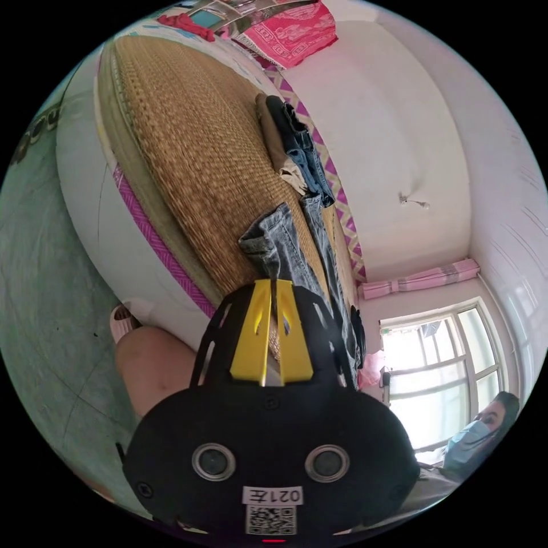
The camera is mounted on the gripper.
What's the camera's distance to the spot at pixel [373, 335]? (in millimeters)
2933 millimeters.

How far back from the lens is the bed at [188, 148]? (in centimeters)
21.8 centimeters.

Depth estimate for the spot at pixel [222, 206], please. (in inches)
11.3 inches.

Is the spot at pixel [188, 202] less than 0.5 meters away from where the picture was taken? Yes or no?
Yes.

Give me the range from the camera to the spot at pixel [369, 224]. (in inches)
111.3 inches.

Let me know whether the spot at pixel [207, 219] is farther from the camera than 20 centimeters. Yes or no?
Yes.

